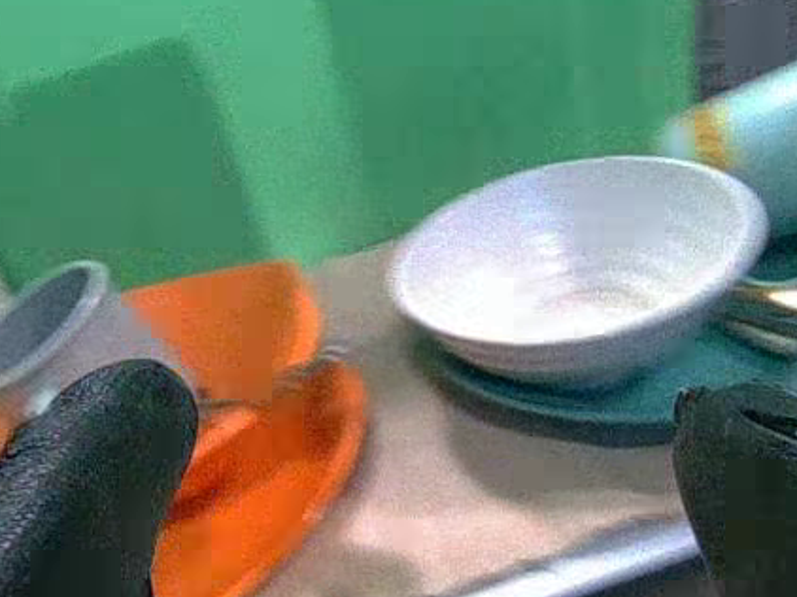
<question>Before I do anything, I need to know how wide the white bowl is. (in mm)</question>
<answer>approx. 148 mm</answer>
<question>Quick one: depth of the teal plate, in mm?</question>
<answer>approx. 316 mm</answer>
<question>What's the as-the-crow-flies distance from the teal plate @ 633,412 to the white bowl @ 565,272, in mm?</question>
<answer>approx. 91 mm</answer>
